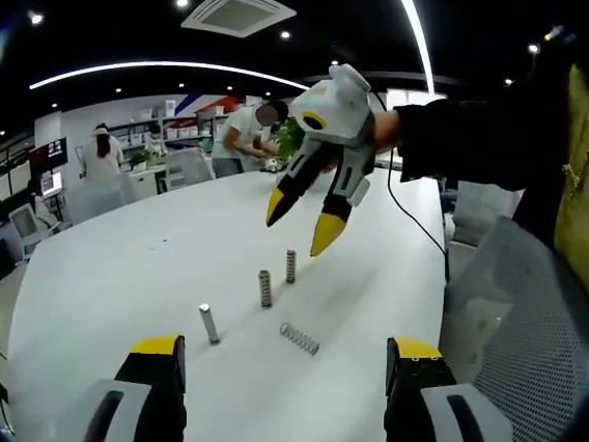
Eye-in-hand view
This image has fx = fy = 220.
Input: Tell me the distance from the camera to the spot at (206, 126). Report lengths in centimeters. Format: JSON
Output: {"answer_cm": 390.7}
Input: Camera-wise, the spot at (250, 184) or the spot at (189, 357), which is closer? Format: JSON
Output: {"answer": "spot at (189, 357)"}
Input: Depth reading at the spot at (473, 275)? Report lengths in centimeters. Format: JSON
Output: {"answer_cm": 26.0}
